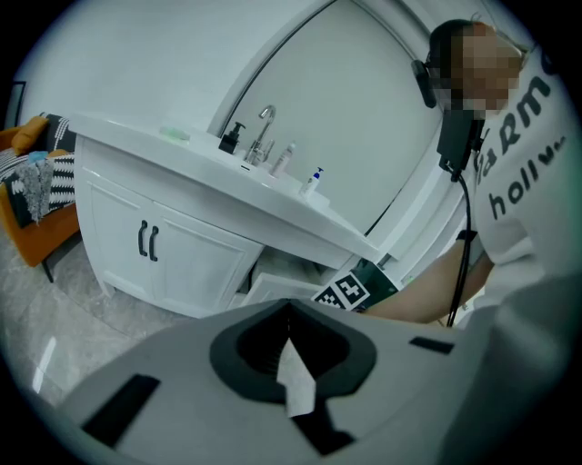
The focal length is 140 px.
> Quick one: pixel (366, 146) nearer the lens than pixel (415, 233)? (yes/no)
Yes.
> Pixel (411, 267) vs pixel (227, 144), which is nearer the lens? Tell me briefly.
The nearer one is pixel (227, 144).
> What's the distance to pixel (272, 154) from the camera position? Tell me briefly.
77.6 cm.
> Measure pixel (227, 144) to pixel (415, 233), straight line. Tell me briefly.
roughly 219.6 cm
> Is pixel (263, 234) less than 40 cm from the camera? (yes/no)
Yes.
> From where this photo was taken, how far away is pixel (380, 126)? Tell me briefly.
Roughly 76.8 cm.
